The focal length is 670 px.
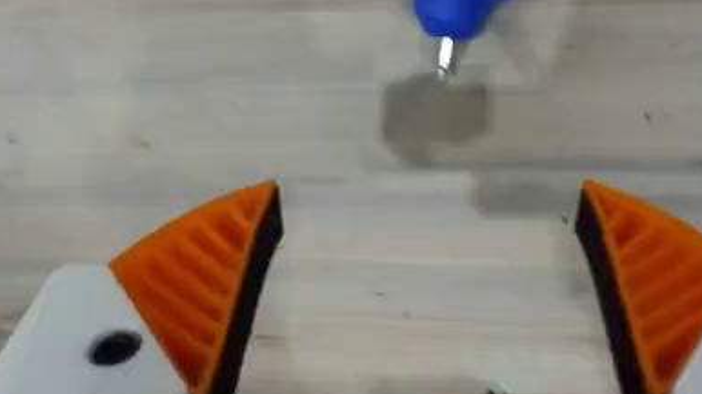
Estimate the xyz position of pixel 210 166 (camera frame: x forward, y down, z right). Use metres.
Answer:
(0.400, -0.019, -0.082)

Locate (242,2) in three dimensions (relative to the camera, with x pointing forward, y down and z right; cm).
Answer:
(36.5, -10.7, -5.9)

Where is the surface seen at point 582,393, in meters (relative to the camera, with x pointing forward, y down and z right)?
(0.395, 0.118, 0.139)

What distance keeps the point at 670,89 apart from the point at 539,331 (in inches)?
6.16

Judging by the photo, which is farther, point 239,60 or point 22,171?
point 22,171

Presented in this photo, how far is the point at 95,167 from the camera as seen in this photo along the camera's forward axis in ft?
1.368

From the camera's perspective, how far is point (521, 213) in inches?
14.48

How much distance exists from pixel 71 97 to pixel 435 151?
0.217 metres

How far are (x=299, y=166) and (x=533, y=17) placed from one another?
0.508 feet

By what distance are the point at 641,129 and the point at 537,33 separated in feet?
0.247

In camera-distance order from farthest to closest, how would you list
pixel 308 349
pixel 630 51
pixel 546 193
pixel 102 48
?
pixel 308 349, pixel 102 48, pixel 546 193, pixel 630 51

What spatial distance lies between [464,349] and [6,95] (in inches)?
12.37

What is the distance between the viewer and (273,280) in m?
0.415

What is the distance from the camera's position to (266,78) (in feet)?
1.232

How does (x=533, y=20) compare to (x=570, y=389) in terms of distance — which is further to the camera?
(x=570, y=389)

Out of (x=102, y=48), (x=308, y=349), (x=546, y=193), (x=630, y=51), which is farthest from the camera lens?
(x=308, y=349)

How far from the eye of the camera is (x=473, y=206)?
0.372m

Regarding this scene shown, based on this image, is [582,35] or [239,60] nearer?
[582,35]

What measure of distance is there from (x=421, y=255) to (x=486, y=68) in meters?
0.115

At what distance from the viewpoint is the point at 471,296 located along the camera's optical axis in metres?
0.390

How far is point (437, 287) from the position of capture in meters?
0.393

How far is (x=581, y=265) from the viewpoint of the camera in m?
0.370

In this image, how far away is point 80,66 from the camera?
1.305ft
